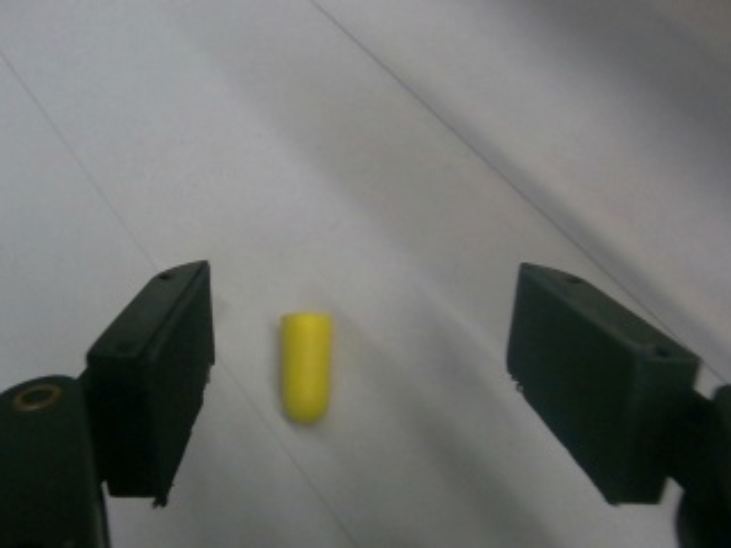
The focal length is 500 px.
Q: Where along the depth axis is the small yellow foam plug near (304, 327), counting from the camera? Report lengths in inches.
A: 4.5
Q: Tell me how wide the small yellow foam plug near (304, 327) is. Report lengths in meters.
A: 0.011
